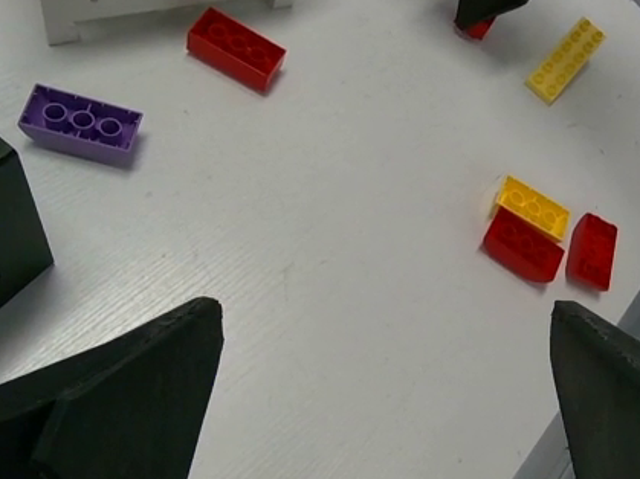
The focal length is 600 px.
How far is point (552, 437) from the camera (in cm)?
43.2
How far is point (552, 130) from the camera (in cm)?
55.7
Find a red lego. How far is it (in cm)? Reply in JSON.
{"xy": [220, 40], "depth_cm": 43.6}
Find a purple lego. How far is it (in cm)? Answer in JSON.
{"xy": [71, 124], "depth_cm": 37.2}
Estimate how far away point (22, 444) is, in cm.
7.4
